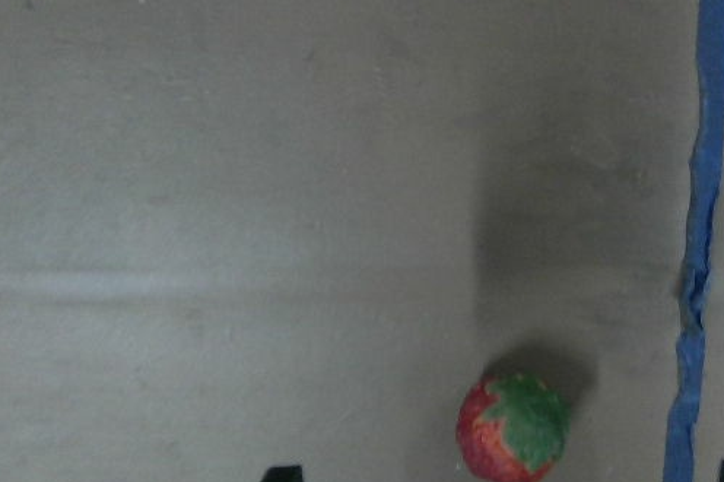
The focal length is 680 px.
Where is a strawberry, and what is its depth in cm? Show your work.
Pixel: (514, 422)
Edges: (458, 416), (564, 441)
Span in pixels = √((564 - 458)² + (441 - 416)²) = 109 px
Actual span ≈ 3.0 cm
Distance = focal length × actual span / span in pixels = 680 × 3.0 / 109 = 18.7 cm
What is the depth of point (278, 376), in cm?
21.0
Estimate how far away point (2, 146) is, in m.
0.19
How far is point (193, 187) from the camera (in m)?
0.20
